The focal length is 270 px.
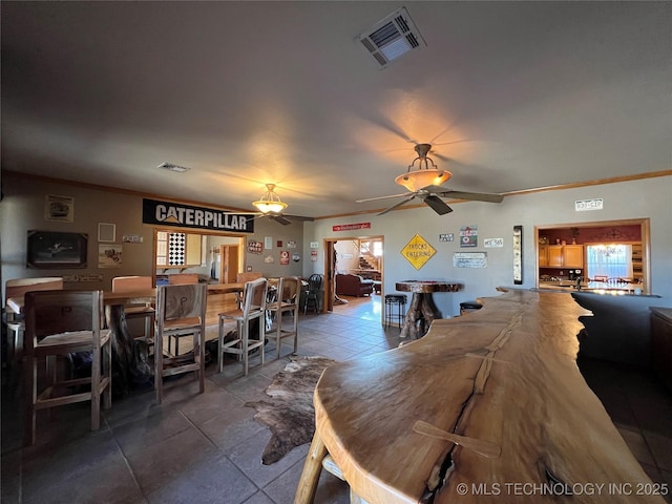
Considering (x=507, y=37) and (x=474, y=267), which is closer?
(x=507, y=37)

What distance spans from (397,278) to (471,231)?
1.73 m

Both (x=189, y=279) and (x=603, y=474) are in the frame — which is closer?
(x=603, y=474)

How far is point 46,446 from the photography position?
6.06 feet

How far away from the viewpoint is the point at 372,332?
5059 mm

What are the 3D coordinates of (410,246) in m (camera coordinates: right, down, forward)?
(1.55, -0.12, 5.54)

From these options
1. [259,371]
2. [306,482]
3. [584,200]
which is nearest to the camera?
[306,482]

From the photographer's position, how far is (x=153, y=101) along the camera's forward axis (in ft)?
6.34

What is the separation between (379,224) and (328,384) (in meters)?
5.43

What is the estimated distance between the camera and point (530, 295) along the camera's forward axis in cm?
317

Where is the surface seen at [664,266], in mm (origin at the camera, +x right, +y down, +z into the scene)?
(4133, 179, 3338)

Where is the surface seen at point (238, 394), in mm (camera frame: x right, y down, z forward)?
(-961, 1408, 2623)

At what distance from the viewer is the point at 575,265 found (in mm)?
7035

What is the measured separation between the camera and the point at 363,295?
1014 centimetres

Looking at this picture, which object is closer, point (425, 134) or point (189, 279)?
point (425, 134)

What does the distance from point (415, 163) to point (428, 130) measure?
0.82 metres

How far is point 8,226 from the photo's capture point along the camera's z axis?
140 inches

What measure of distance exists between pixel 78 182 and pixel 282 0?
459cm

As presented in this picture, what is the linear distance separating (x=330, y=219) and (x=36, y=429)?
19.5 ft

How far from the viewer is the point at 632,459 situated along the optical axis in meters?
0.54

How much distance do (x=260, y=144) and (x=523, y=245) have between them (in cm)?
426

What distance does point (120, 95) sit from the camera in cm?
186

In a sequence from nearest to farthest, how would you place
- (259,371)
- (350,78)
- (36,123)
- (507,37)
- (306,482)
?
(306,482), (507,37), (350,78), (36,123), (259,371)
